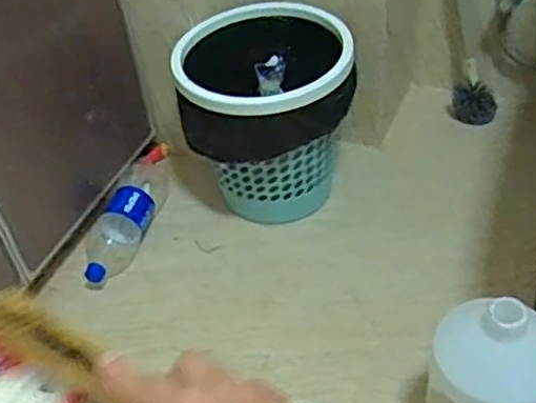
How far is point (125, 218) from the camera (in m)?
1.115
